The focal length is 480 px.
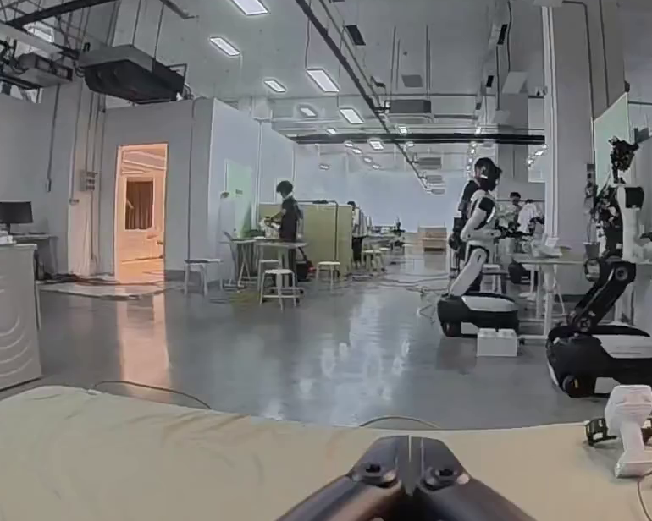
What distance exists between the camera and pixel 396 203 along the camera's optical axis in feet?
25.46

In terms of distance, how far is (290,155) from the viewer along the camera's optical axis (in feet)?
27.65

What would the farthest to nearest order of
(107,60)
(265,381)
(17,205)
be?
1. (17,205)
2. (107,60)
3. (265,381)

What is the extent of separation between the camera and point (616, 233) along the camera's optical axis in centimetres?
240.6

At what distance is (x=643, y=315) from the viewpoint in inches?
136.29

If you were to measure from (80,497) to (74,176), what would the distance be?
7.76 metres

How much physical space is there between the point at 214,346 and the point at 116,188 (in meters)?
5.02

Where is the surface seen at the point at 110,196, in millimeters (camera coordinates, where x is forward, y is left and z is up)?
(7782, 3728, 1032)

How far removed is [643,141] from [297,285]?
4.92 metres

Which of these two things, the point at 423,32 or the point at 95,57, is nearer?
the point at 95,57

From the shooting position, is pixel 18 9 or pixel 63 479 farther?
pixel 18 9

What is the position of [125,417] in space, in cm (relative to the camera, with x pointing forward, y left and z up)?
(117.6, 53.7, -41.0)

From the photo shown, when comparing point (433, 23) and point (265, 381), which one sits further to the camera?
point (433, 23)

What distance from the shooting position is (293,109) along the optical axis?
808.2 cm

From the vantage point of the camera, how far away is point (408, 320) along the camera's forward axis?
501.2 centimetres

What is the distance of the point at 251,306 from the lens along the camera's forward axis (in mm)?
5840

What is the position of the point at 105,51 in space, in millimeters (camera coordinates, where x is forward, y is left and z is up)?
(6194, 3324, 2938)

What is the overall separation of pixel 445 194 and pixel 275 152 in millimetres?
3057

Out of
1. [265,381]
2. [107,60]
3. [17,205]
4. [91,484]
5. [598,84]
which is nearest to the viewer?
[91,484]

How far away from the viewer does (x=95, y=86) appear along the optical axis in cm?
679.8

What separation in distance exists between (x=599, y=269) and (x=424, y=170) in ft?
17.48

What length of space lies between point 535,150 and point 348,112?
3.21 meters

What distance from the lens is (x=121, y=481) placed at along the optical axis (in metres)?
0.85
